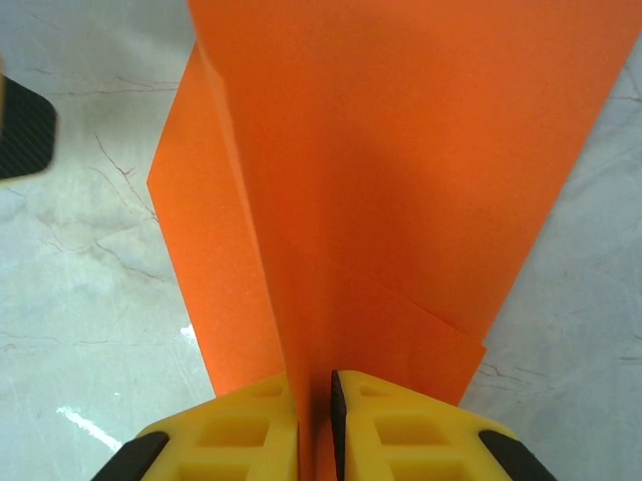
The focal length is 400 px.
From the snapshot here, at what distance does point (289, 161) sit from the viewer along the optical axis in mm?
94

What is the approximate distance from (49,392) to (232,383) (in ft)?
0.212

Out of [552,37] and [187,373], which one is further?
[187,373]

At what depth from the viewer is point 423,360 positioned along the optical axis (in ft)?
0.284

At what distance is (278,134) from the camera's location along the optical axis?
94mm

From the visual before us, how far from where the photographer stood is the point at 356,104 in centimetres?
8.8

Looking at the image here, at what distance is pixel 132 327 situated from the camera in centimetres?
11.1

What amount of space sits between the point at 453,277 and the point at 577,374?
3.1 cm

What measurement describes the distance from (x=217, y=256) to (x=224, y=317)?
0.016m

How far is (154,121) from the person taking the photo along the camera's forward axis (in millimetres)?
106

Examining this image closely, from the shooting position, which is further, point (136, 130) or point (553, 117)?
point (136, 130)

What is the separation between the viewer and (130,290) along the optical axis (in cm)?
11.1

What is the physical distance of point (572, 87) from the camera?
0.251ft

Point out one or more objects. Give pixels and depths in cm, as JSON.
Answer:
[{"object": "paper", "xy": [401, 190], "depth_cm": 8.6}]

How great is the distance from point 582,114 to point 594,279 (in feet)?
0.107

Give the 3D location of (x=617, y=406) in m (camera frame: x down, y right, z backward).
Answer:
(0.033, 0.060, -0.078)

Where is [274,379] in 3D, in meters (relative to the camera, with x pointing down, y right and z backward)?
(0.029, -0.009, -0.083)
